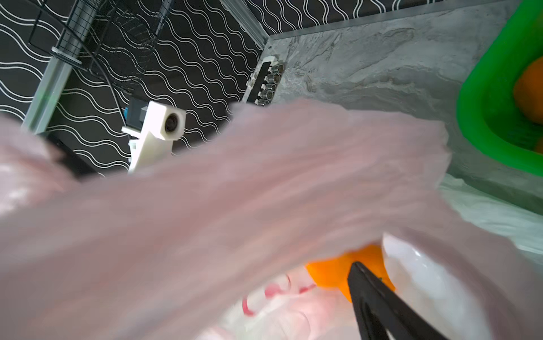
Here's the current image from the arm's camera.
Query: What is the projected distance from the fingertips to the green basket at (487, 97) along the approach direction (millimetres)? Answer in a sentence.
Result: The green basket at (487, 97) lies ahead of the gripper tips, along the gripper axis, by 154mm.
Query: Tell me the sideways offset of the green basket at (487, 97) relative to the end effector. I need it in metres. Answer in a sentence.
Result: To line the gripper up with the green basket at (487, 97), it needs to move 0.241m right.
